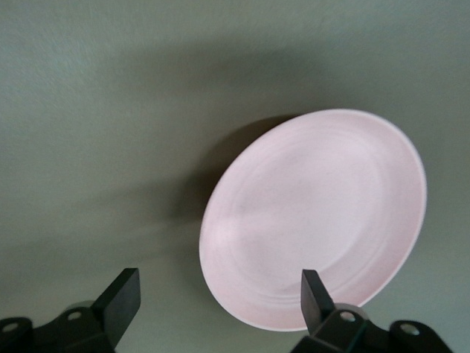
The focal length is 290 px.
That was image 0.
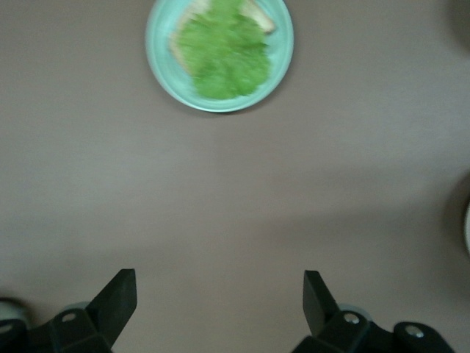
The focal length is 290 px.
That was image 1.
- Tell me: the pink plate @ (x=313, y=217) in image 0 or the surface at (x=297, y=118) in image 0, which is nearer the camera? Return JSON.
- {"result": "surface at (x=297, y=118) in image 0"}
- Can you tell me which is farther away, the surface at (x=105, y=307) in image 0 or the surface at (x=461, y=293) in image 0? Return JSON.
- {"result": "surface at (x=461, y=293) in image 0"}
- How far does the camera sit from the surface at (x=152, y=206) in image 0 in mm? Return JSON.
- {"result_mm": 221}
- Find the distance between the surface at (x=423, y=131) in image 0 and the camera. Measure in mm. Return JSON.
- {"result_mm": 254}
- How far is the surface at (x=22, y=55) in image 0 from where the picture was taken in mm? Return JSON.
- {"result_mm": 171}
